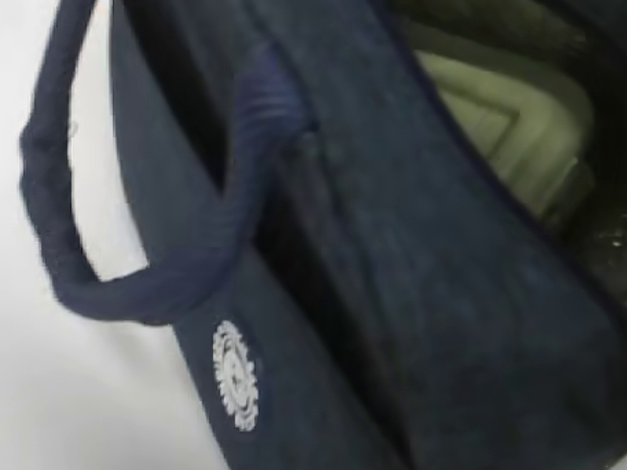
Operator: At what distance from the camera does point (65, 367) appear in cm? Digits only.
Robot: 23.0
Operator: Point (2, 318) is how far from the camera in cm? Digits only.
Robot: 23.7
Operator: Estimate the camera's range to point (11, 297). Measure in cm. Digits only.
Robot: 23.9
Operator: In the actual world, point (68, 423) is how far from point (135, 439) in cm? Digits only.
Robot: 2.4
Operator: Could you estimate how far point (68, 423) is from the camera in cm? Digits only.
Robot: 22.4
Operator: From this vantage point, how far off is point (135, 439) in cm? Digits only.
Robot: 22.0
